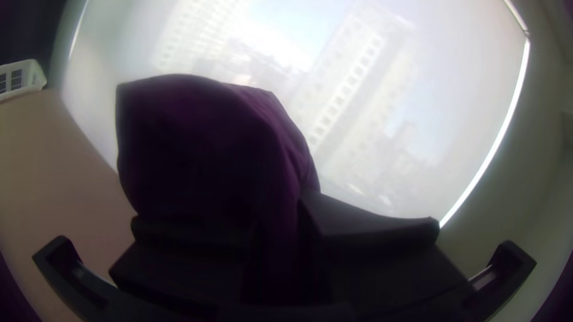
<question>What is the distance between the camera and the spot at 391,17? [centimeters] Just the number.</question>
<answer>42.2</answer>
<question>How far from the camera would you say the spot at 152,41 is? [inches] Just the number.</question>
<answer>21.5</answer>
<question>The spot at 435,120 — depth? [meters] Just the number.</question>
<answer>0.465</answer>
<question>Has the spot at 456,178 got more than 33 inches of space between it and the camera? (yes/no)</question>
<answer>No</answer>
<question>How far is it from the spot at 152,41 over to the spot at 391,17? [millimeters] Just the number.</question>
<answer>756</answer>
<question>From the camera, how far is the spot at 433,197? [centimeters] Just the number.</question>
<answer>51.5</answer>
